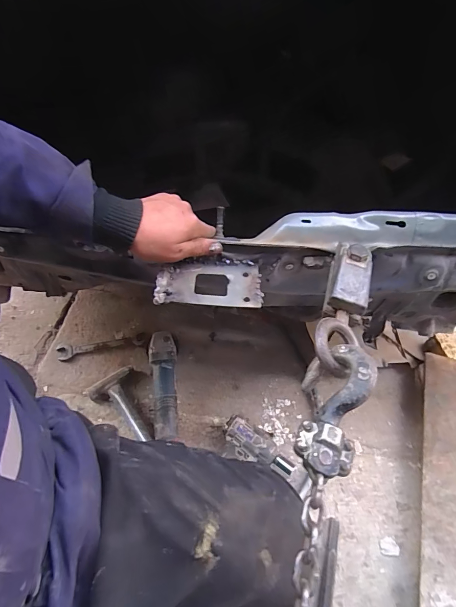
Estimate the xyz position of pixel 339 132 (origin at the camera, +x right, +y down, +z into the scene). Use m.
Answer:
(0.322, -0.495, 0.954)

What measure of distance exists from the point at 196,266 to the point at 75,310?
681 mm

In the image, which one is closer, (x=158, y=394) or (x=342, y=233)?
(x=342, y=233)

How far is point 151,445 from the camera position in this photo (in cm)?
53.2

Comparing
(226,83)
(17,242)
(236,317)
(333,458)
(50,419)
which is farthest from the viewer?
(236,317)

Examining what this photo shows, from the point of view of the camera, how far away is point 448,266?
0.521m

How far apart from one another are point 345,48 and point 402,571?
1.116 metres

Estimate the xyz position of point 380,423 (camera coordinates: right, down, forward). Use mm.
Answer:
(377, 294, 893)

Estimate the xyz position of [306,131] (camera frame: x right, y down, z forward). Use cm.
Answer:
(23.4, -51.3, 97.9)

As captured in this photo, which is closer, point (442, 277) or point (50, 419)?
point (50, 419)

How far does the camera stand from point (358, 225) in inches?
20.45

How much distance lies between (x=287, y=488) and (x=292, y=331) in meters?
0.535

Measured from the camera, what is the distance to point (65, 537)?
353mm

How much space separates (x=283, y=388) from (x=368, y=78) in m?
0.812

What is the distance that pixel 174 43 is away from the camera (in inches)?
26.35

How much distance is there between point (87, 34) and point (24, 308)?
2.468 feet

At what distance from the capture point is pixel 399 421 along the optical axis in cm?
90.2

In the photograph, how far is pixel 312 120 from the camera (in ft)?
3.093

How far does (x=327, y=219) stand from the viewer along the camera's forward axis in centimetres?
51.1

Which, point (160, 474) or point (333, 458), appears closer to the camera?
point (333, 458)

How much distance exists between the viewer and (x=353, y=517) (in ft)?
2.562

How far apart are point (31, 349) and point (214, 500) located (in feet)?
2.354

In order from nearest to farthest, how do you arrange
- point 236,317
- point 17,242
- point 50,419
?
point 50,419 < point 17,242 < point 236,317
